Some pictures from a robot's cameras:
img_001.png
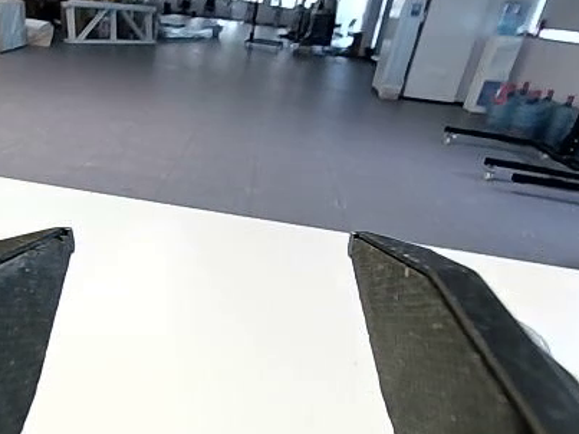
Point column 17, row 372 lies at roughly 2.7 inches from the camera.
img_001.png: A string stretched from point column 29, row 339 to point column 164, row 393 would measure 7.3 inches.
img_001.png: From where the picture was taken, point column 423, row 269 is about 2.9 inches away.
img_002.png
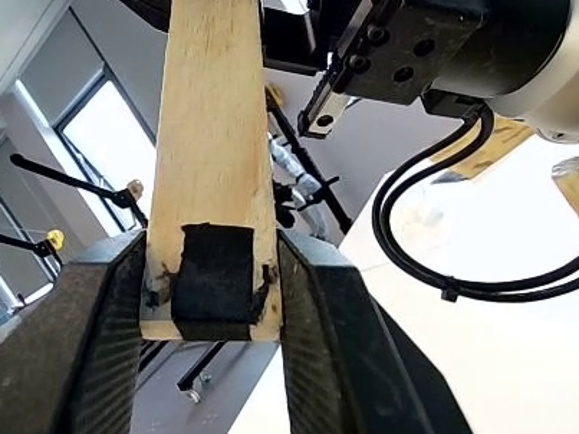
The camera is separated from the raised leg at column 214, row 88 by 4.8 inches.
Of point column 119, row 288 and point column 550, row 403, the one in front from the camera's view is point column 119, row 288.
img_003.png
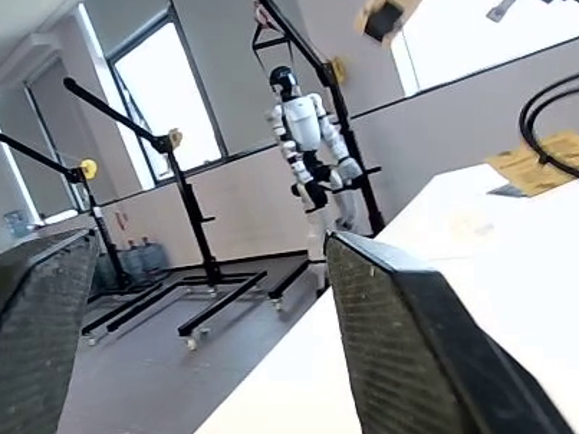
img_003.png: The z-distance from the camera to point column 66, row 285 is 3.1 inches.
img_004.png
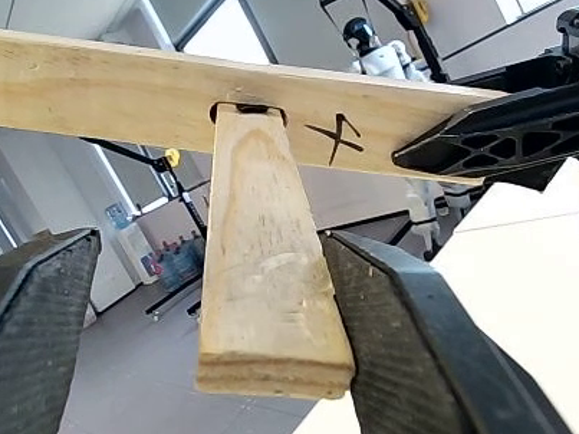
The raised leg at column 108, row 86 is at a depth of 5.8 inches.
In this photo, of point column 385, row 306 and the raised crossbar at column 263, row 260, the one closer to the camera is point column 385, row 306.
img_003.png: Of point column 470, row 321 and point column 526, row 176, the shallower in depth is point column 470, row 321.
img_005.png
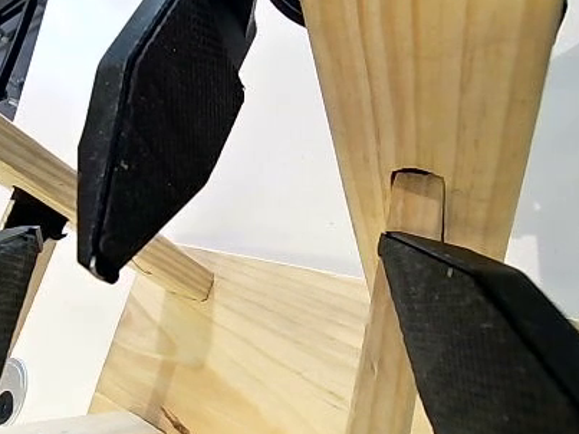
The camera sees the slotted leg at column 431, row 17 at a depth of 3.5 inches.
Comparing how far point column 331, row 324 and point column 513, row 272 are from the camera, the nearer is point column 513, row 272.
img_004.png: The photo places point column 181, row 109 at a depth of 6.2 inches.
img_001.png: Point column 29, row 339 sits 2.9 inches from the camera.
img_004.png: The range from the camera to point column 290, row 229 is 4.4 inches.
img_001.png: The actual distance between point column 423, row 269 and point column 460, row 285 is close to 0.2 inches.
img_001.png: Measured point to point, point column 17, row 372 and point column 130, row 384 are 7.4 inches apart.
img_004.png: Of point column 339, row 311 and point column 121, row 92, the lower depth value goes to point column 339, row 311.
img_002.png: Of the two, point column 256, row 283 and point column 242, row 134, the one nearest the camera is point column 256, row 283.
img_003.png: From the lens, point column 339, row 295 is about 3.9 inches away.
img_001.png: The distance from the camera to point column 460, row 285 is 2.8 inches.
